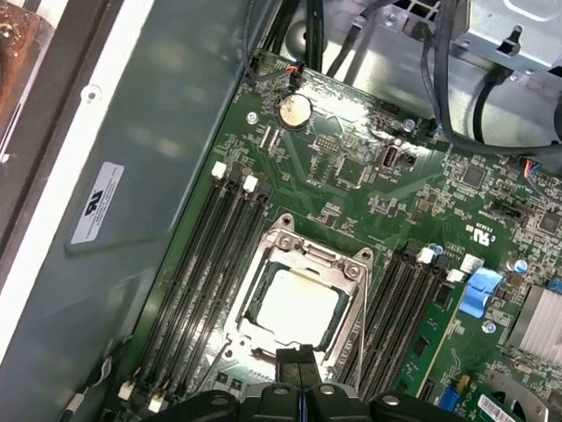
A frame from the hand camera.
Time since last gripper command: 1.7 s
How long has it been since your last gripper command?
It has been 1.7 seconds since my last gripper command.
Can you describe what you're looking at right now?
I'm looking down into an open metal computer case with a green circuit board, a silver processor socket, memory slots and some dark cables, with my black gripper at the bottom edge.
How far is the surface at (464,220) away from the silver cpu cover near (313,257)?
10.1 cm
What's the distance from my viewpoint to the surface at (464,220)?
23.9 cm
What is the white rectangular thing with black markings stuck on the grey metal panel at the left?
A sticker label
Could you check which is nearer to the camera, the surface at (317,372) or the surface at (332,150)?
the surface at (317,372)
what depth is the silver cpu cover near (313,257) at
23.3 cm
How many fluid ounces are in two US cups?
There are 16 US fluid ounces in two US cups.
